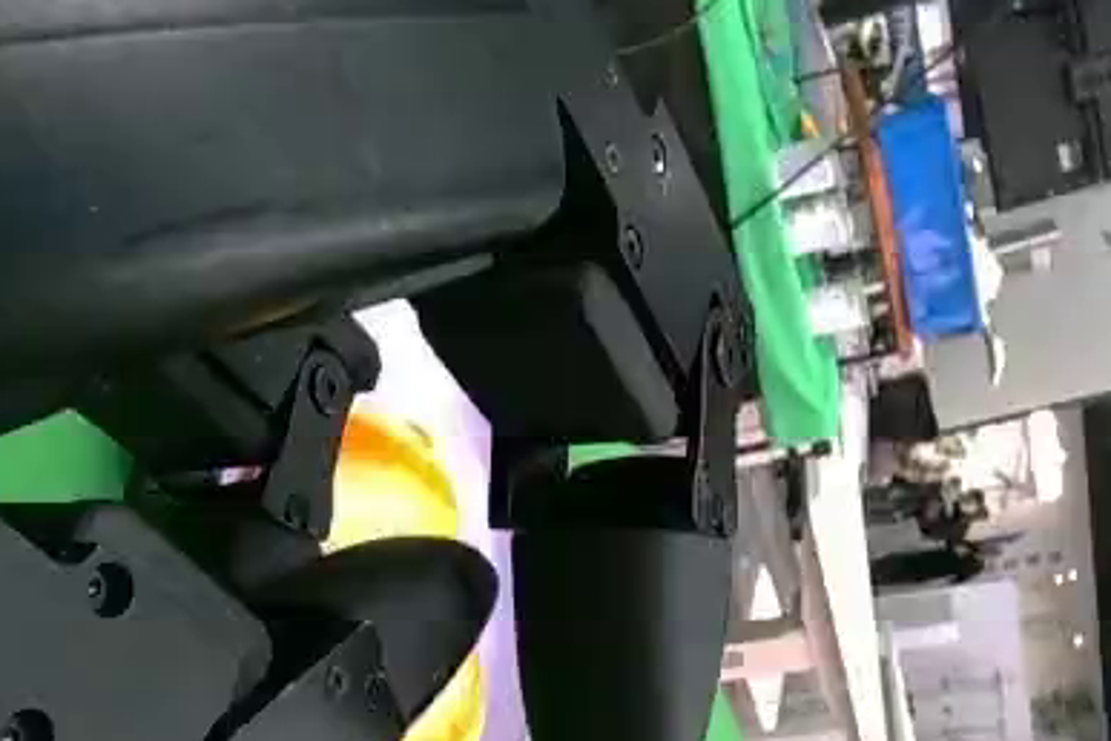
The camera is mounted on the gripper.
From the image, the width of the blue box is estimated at 7.0 cm.
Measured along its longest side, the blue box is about 25.8 cm.
